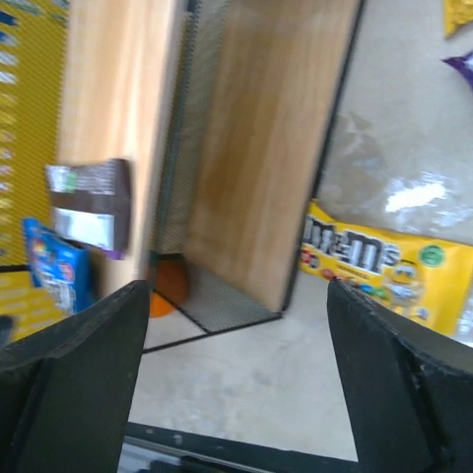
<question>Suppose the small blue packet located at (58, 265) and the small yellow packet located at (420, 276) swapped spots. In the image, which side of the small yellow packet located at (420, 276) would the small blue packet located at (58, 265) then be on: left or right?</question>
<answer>right</answer>
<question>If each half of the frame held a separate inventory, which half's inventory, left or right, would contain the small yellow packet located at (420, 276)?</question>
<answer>right</answer>
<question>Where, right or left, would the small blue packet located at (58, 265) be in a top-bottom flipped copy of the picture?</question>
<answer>left</answer>
